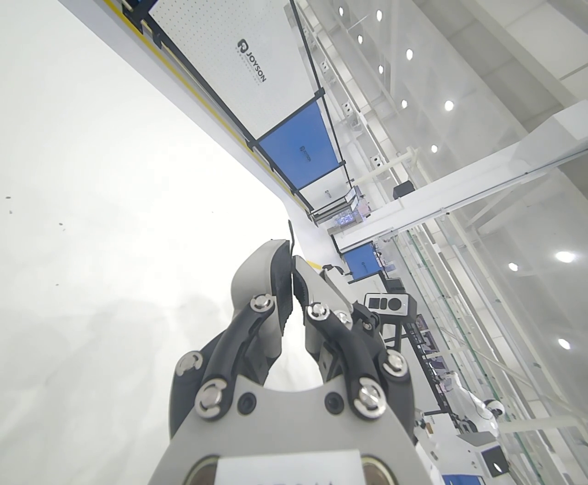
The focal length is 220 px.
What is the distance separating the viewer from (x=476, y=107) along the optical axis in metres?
2.911

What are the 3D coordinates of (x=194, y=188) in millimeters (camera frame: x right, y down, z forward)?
(-156, -109, 334)

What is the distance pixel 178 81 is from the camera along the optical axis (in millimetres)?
1526

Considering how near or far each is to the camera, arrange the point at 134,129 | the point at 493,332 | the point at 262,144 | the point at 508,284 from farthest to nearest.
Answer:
the point at 493,332 > the point at 508,284 > the point at 262,144 > the point at 134,129

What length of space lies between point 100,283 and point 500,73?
4.254 m

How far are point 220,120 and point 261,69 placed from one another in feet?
1.776

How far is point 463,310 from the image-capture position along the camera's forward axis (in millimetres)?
4552

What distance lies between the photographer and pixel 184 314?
9.05 inches

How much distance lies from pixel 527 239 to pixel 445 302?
2161mm

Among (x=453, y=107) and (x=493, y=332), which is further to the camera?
(x=493, y=332)

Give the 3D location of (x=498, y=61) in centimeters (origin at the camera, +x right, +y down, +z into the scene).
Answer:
(256.4, -240.2, 239.0)

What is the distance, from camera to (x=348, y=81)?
16.162 ft

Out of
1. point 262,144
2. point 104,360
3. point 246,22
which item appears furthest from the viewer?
point 262,144

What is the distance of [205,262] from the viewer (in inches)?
11.48

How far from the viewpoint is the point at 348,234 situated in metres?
4.218

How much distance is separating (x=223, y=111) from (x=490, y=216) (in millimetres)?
4624

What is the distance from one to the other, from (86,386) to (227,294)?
177 mm

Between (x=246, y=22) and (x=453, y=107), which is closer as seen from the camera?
(x=246, y=22)

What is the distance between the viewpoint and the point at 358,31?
174.12 inches

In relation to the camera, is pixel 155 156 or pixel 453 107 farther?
pixel 453 107

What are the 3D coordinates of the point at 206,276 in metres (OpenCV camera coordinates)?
(-0.116, 0.028, 0.284)

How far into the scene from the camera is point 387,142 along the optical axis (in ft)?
15.902

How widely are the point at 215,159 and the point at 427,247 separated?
5.723 meters
